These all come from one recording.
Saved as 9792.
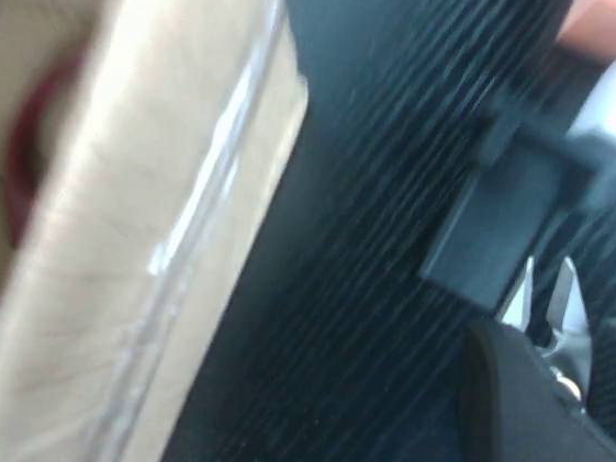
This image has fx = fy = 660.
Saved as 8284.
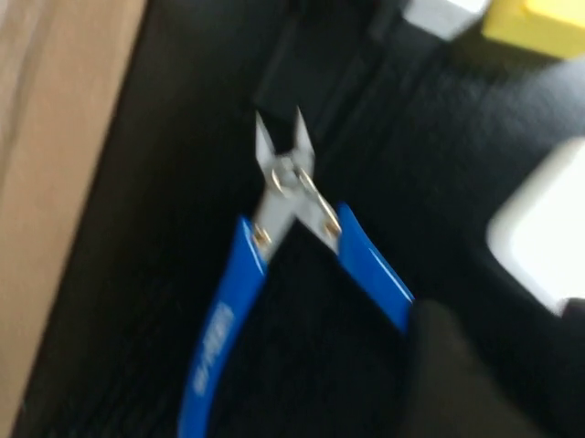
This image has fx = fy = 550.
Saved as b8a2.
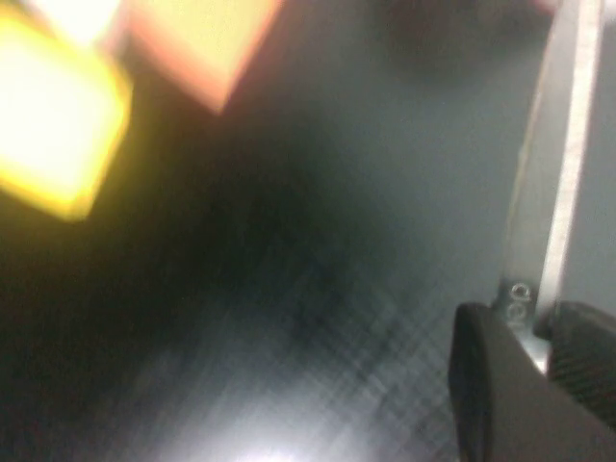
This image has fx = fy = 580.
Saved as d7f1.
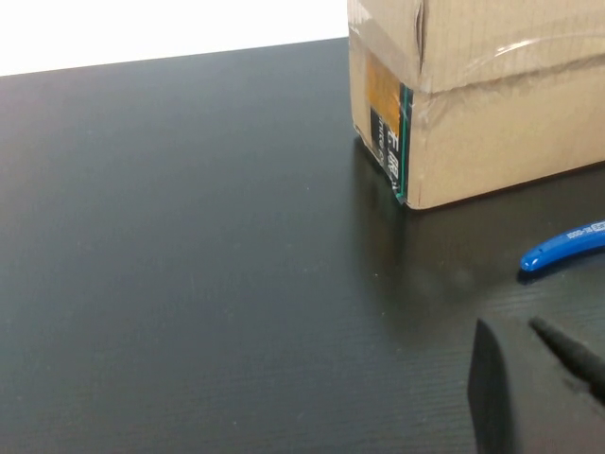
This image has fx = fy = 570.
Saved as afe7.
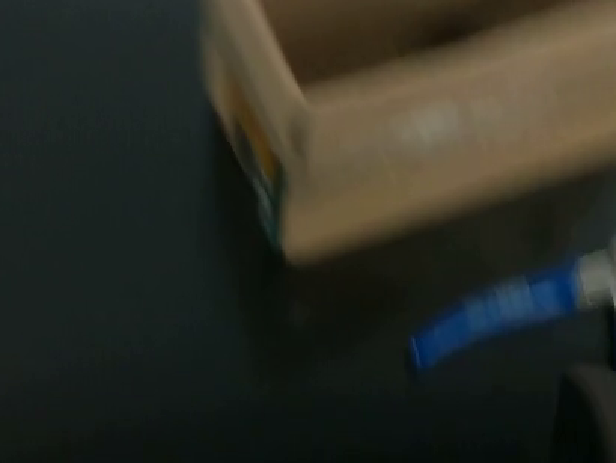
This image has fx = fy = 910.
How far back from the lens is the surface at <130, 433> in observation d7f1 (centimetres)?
Looks like 24.6 centimeters.

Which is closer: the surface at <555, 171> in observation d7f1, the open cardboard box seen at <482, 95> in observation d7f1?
The open cardboard box seen at <482, 95> in observation d7f1, by the look of it.

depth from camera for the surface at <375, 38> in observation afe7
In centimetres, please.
Depth: 46.4 centimeters.

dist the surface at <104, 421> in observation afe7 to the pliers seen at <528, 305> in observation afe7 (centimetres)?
About 19.0 centimeters, straight-line.

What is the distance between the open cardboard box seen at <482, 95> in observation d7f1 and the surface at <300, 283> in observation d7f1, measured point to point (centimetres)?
Approximately 13.6 centimeters.

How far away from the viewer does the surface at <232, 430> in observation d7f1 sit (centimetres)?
Roughly 24.3 centimeters from the viewpoint.

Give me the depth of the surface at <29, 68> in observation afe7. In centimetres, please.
Somewhere near 46.0 centimeters.

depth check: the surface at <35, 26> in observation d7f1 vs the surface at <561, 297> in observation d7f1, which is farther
The farther one is the surface at <35, 26> in observation d7f1.

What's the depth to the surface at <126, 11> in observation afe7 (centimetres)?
Close to 48.3 centimeters.

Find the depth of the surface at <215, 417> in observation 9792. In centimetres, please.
20.0 centimeters from the camera.

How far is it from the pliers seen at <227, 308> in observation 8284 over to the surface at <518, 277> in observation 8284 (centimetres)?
It comes to 10.4 centimeters.

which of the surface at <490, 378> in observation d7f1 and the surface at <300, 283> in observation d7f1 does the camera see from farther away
Probably the surface at <300, 283> in observation d7f1.

